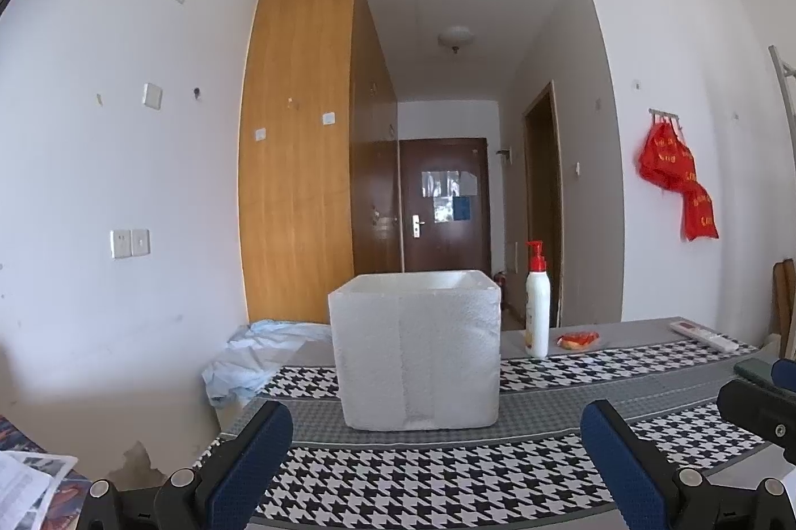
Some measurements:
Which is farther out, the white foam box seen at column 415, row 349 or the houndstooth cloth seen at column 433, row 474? the white foam box
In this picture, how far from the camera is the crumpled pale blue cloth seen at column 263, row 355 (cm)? 130.5 centimetres
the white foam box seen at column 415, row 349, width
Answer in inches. 7.0 inches
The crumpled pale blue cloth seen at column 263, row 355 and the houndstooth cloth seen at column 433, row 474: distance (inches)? 48.2 inches
